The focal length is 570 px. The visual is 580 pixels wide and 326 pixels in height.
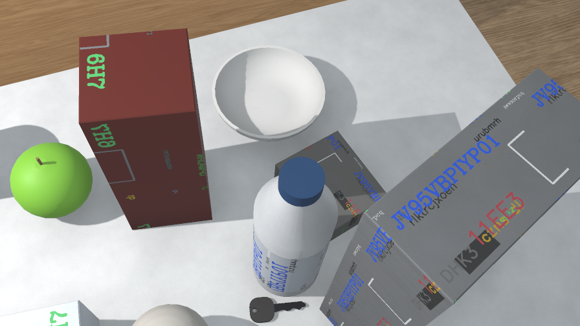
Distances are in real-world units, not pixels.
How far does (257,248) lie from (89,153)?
0.23 metres

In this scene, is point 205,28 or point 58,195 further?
point 205,28

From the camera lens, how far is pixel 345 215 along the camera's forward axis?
51.2 cm

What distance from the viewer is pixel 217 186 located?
551mm

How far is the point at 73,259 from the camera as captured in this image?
0.51 meters

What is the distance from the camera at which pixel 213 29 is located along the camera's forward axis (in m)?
0.96

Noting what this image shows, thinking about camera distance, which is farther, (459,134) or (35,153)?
(35,153)

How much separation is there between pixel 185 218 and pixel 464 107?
1.054 feet

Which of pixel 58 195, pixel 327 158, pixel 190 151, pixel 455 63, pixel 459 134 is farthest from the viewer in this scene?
pixel 455 63

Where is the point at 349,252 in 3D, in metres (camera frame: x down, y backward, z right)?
(0.057, -0.360, 0.038)

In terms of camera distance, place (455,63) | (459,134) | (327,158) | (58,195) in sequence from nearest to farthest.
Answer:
(459,134) → (58,195) → (327,158) → (455,63)

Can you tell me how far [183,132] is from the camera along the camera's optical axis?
0.39 meters

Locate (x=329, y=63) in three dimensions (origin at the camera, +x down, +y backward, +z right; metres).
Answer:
(-0.112, -0.631, 0.044)

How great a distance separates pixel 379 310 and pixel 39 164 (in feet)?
1.01

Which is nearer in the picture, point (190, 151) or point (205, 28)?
point (190, 151)

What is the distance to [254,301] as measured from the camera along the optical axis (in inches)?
19.60

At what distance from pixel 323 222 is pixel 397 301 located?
7.6 cm

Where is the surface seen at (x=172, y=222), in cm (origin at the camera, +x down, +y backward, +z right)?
(5.5, -52.3, -10.9)

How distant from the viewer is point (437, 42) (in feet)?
2.15

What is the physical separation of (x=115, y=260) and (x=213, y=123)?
16.9 centimetres

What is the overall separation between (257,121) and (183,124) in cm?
20.8

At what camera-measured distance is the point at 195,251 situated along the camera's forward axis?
1.704ft

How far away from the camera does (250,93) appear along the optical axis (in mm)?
600
